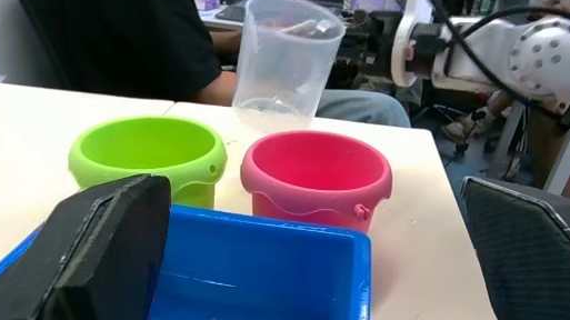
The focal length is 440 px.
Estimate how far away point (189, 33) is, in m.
0.847
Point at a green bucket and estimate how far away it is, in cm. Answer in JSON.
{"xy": [121, 151], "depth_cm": 35.9}
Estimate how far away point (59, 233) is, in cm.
6.5
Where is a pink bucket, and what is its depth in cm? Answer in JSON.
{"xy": [341, 175], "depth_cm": 35.4}
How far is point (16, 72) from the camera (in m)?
0.839
